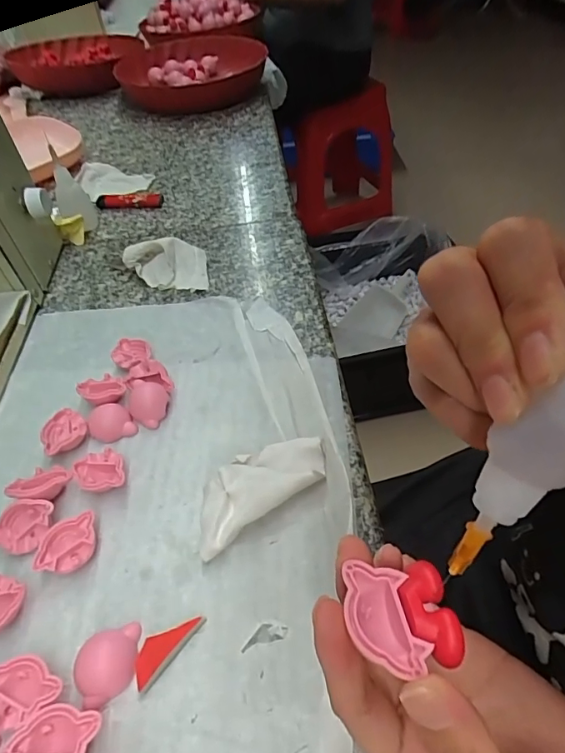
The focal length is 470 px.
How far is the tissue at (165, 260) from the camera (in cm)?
42.0
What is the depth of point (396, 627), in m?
0.145
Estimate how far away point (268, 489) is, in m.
0.263
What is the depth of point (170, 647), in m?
0.222
